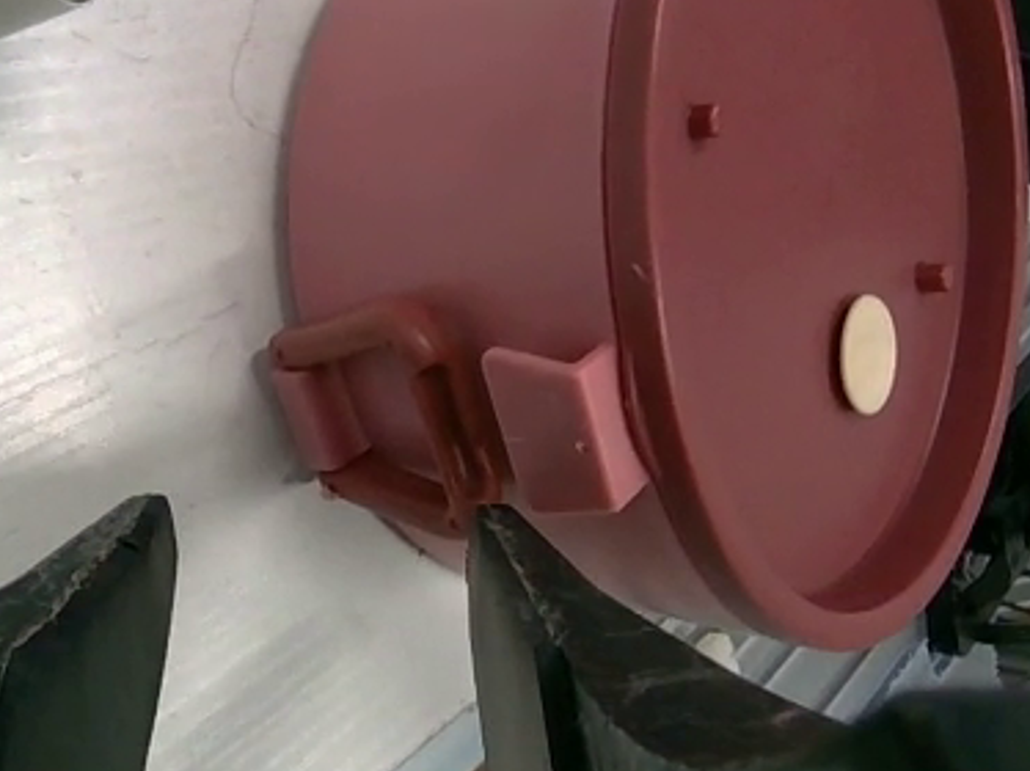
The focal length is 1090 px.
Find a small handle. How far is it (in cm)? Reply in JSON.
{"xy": [406, 326], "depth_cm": 15.0}
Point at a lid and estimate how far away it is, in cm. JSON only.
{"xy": [813, 216], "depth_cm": 17.9}
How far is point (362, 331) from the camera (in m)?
0.156
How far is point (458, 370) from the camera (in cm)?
15.2
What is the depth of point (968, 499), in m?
0.216
